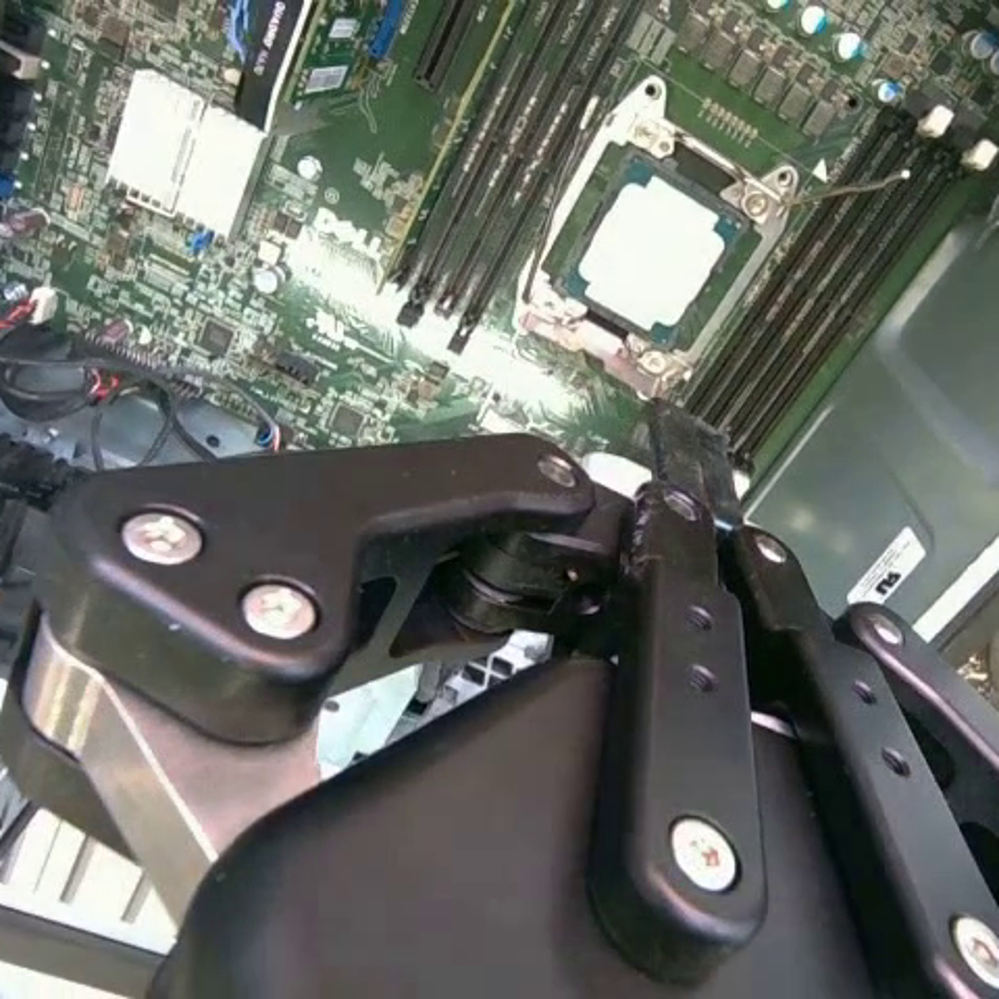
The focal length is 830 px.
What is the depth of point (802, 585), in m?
0.127
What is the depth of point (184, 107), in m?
0.280
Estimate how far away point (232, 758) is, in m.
0.067
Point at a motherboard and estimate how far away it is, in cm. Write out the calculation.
Pixel: (421, 219)
Opposite edges: (1, 234), (941, 234)
Size in the image = 941 - 1 = 940 px
True size ≈ 35.3 cm
Depth = focal length × true size / size in the image = 830 × 35.3 / 940 = 31.2 cm
